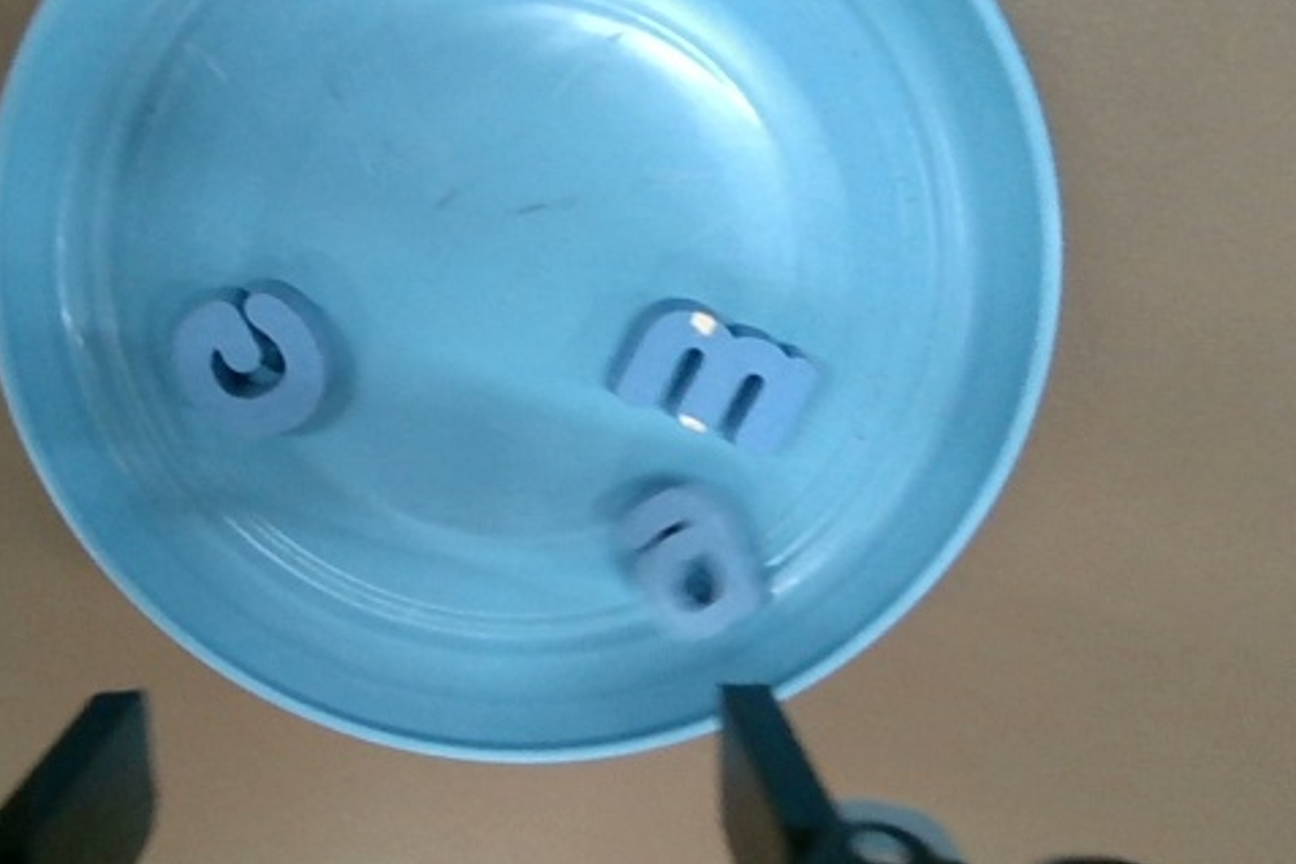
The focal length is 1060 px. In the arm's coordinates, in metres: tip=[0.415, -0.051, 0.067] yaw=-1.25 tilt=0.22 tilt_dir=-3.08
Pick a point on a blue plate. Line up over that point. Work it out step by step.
Blue plate: pixel (506, 44)
Going straight down, the gripper lands at: (468, 509)
Gap right in the image ≈ 0.008 m
Gap up in the image ≈ 0.097 m
Image right, in the arm's axes = (cos(yaw), sin(yaw)) = (cos(-1.25), sin(-1.25)) = (0.315, -0.949)
Image up, in the arm's axes = (-sin(yaw), cos(yaw)) = (0.949, 0.315)
Move = gap right * image right + gap up * image up = 0.008 * (0.315, -0.949) + 0.097 * (0.949, 0.315) = (0.095, 0.023) m
Goal = tip + move = (0.415, -0.051) + (0.095, 0.023) = (0.510, -0.028) m
Length of the move = sqrt(0.095^2 + 0.023^2) = 0.098 m
Lined up before moving (within 0.02 m)? 0.098 >= 0.02, so no
